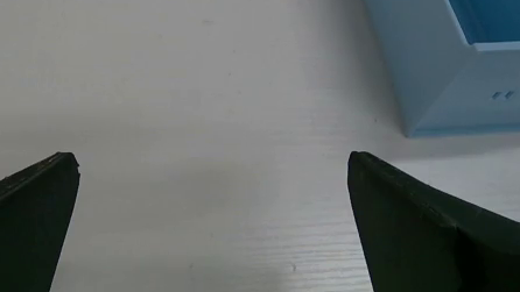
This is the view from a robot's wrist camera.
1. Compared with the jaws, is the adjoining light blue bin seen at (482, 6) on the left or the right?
Should be right.
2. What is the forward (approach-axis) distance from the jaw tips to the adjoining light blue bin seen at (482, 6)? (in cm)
14.4cm or so.
